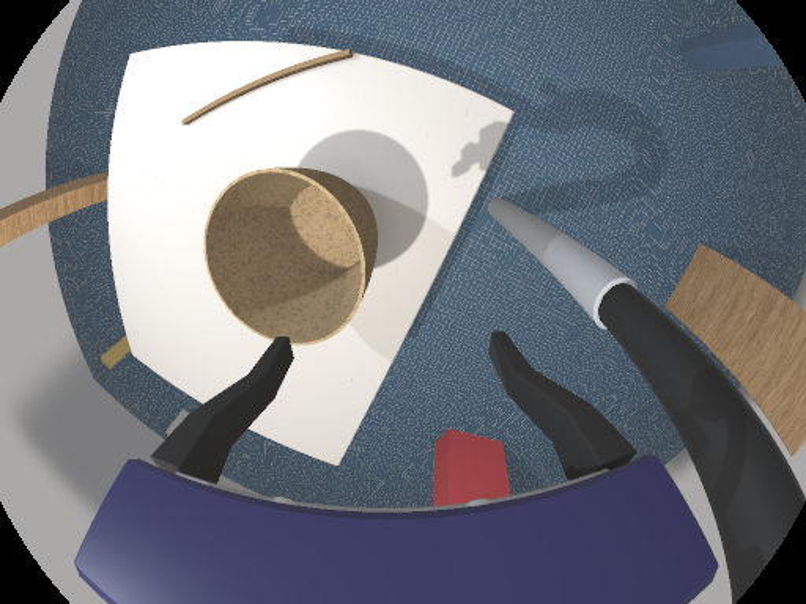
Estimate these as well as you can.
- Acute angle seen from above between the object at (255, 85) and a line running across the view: 7°
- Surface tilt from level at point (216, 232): 89°
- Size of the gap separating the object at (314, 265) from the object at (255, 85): 0.15 m
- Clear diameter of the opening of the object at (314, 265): 0.16 m
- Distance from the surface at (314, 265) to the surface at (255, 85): 0.27 m
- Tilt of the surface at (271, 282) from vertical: 8°
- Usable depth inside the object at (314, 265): 0.14 m
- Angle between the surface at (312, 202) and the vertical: 90°
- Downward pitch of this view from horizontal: 62°
